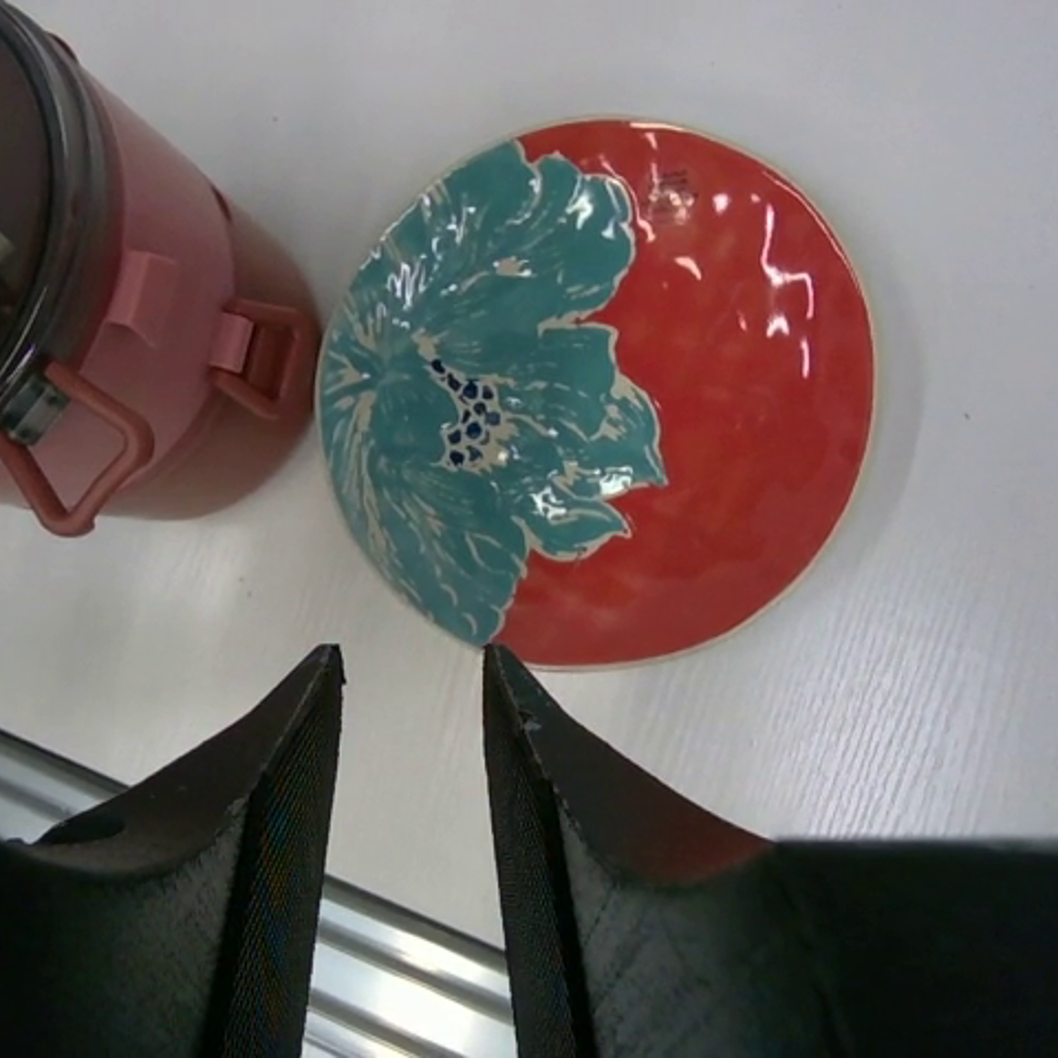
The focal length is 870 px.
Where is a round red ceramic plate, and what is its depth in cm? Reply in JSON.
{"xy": [596, 364], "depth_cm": 34.5}
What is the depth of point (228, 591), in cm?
39.7
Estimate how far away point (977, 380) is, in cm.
31.6
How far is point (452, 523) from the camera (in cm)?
35.5
